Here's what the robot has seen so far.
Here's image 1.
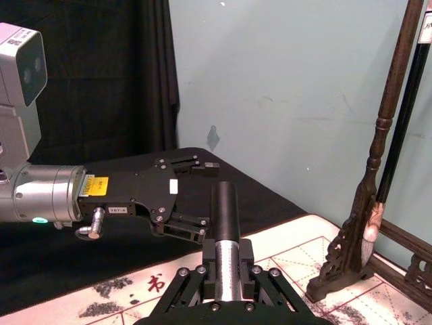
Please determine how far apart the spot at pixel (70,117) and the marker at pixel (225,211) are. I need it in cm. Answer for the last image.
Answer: 79.7 centimetres
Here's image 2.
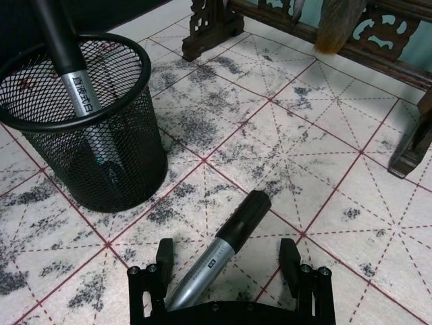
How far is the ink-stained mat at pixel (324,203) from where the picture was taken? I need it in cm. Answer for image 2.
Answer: 21.1 centimetres
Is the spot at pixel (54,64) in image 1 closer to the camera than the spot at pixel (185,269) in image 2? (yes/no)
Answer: no
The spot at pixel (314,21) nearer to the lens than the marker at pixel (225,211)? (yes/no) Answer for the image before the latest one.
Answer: no
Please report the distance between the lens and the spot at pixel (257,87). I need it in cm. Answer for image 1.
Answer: 56.8 centimetres
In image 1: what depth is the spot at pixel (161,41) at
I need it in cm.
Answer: 80.2 centimetres
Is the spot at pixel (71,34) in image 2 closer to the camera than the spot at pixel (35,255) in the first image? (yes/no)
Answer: yes
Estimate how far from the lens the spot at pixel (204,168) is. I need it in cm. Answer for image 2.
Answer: 23.2 centimetres
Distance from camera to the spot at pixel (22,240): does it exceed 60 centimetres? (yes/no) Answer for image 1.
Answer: no
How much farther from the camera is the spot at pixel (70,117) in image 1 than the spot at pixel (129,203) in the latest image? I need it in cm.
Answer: 59.5 centimetres
